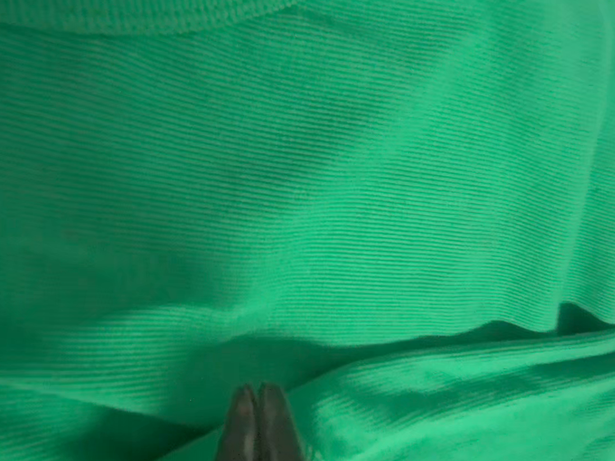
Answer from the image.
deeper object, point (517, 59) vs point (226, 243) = Point (517, 59)
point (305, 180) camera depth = 110 millimetres
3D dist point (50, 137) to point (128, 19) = 34 millimetres
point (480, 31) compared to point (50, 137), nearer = Point (50, 137)
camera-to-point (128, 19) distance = 84 millimetres
